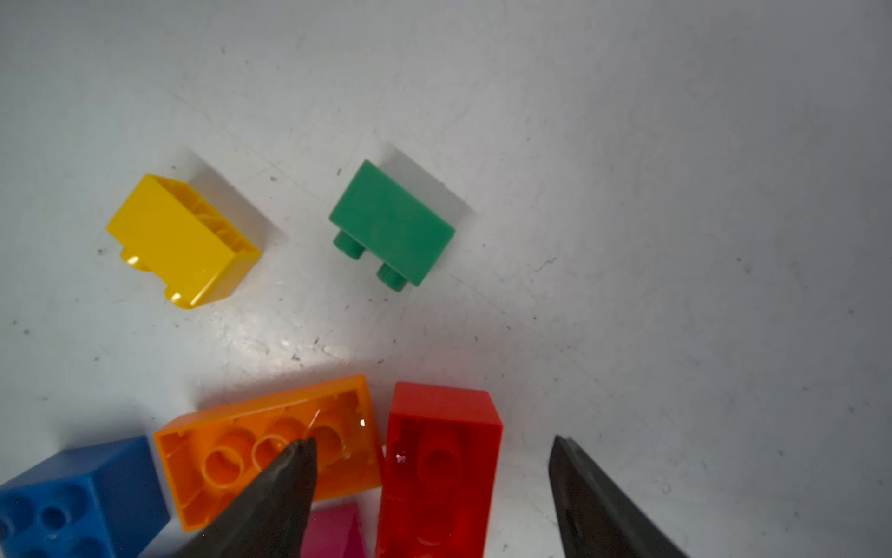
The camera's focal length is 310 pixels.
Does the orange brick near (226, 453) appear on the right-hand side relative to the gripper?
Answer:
Nope.
